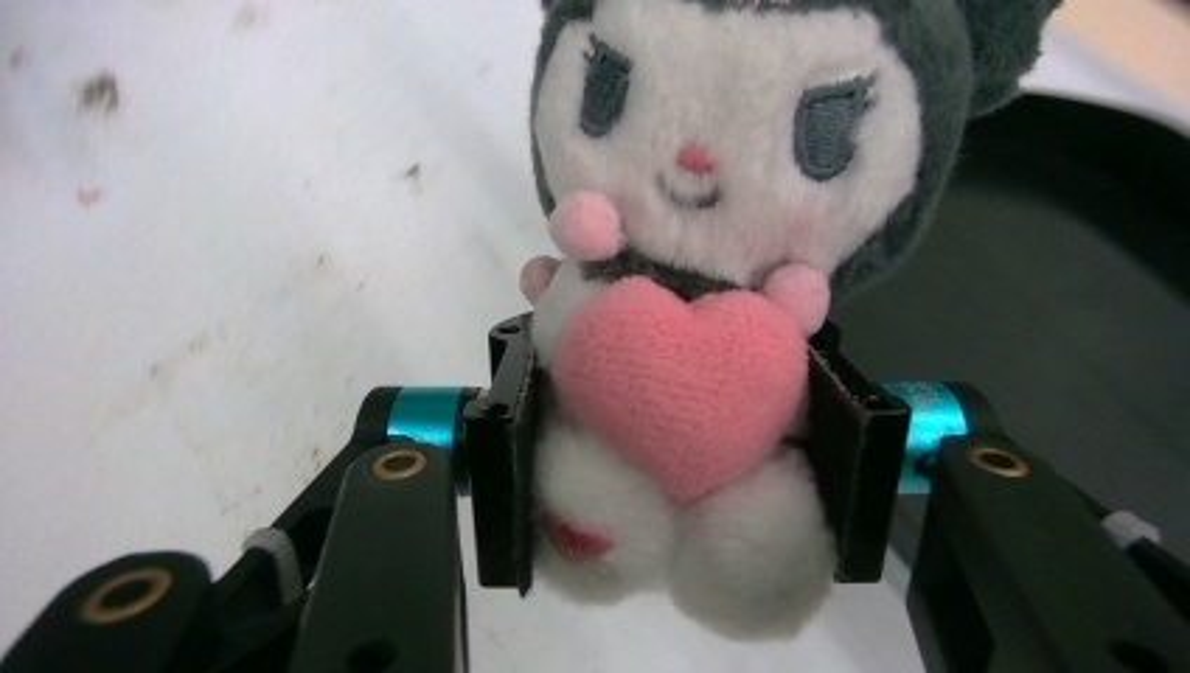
How is the pink heart positioned relative to the camera? Give its x, y, z in inches, where the axes are x right, y down, z forward.
(0.4, 0.2, 2.9)
Relative to the camera, where is the plush toy? Axes are x right, y down, z forward; units are inches.
(0.7, -1.0, 2.8)
